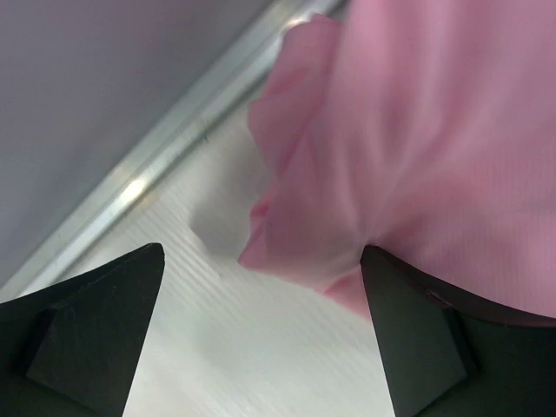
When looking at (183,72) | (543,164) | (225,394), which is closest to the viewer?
(543,164)

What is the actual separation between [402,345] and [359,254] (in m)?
0.043

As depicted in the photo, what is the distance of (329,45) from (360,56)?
2.3 cm

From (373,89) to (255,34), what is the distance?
0.246ft

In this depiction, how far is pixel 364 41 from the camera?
0.344 feet

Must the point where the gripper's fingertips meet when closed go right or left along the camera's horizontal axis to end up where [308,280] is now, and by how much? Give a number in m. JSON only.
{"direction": "right", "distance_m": 0.020}

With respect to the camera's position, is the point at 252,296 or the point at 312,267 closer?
the point at 312,267

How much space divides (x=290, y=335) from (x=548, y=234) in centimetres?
12.1

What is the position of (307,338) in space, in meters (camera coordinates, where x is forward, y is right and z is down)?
(0.178, 0.017, 0.065)

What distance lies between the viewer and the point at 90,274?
0.105 metres

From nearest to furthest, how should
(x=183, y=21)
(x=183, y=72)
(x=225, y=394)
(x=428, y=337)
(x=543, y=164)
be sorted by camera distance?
(x=428, y=337)
(x=543, y=164)
(x=183, y=21)
(x=183, y=72)
(x=225, y=394)

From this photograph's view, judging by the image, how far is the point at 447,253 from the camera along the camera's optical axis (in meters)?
0.122

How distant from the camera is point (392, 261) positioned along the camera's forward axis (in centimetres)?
11.7

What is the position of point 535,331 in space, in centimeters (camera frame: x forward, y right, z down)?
(5.0, 3.9, 1.8)

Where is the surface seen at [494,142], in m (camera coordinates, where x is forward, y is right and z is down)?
(0.110, 0.072, -0.024)

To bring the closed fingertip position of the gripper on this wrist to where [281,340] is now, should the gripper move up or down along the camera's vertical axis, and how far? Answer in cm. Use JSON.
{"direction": "down", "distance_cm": 5.1}

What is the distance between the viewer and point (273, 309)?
0.177 metres

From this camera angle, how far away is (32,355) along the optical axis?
7.0 cm

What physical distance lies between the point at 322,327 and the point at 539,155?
119 millimetres

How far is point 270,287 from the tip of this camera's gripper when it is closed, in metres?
0.032

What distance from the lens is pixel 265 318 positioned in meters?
0.179

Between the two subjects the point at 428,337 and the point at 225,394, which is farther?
the point at 225,394

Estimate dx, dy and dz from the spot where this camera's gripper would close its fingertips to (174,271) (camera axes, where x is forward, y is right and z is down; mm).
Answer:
(30, -48, 13)

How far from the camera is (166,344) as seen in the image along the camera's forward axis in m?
0.191

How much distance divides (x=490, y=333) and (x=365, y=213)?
64 mm

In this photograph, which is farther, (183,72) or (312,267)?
(183,72)

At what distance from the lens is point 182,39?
143mm
